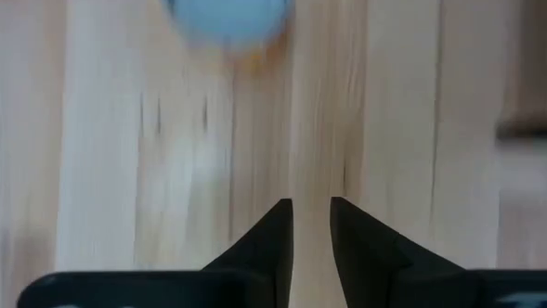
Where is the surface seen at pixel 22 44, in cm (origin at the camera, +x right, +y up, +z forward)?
(-14.4, 6.3, 17.7)

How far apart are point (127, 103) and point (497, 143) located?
22.3 centimetres

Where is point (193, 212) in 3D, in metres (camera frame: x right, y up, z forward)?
(-0.046, -0.034, 0.174)

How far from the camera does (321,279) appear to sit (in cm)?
17.4

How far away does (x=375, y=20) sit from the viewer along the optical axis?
181 mm

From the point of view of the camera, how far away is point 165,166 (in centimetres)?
17.5

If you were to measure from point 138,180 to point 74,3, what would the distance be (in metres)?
0.110

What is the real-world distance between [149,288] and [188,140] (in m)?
0.147

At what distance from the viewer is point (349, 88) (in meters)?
0.179

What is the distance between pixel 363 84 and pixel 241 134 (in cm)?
7.9

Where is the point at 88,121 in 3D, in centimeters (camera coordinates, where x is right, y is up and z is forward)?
(-10.6, 1.9, 17.6)

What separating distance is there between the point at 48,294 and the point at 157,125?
149 millimetres

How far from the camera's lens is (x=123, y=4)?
17.9 centimetres

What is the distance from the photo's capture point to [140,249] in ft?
0.568

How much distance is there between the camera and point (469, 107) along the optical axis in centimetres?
17.9

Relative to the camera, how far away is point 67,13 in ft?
0.584

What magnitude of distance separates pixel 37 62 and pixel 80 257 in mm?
115

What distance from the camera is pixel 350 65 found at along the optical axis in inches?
7.06
